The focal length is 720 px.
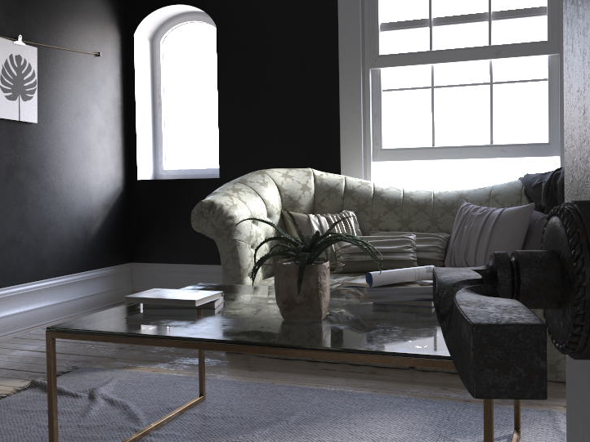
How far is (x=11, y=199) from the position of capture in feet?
16.9

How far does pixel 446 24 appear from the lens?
5.40 metres

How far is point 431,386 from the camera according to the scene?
12.1ft

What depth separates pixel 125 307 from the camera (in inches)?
110

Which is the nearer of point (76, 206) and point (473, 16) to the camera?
point (473, 16)

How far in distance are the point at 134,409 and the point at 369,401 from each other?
3.56 feet

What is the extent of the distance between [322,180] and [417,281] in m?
2.41

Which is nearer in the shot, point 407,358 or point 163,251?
point 407,358

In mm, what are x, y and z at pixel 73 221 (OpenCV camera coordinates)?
(-1790, 0, 5817)

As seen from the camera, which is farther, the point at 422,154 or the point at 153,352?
the point at 422,154

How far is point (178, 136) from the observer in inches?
265

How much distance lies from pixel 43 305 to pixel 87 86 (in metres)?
1.84

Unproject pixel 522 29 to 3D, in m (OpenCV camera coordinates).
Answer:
(1.63, -1.38, 5.22)

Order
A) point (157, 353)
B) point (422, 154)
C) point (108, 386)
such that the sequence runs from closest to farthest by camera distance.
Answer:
point (108, 386), point (157, 353), point (422, 154)

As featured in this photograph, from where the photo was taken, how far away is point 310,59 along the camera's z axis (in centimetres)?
588

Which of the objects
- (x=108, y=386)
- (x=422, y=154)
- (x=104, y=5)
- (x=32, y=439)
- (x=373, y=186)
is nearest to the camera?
(x=32, y=439)

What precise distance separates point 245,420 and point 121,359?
140 centimetres

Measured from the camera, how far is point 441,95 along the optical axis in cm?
550

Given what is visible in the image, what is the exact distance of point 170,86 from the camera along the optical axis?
22.1 feet

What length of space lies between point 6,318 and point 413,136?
129 inches

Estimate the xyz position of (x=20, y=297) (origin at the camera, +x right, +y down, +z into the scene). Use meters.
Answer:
(-2.00, 0.56, 5.22)

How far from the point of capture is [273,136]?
238 inches

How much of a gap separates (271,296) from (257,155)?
10.5 feet
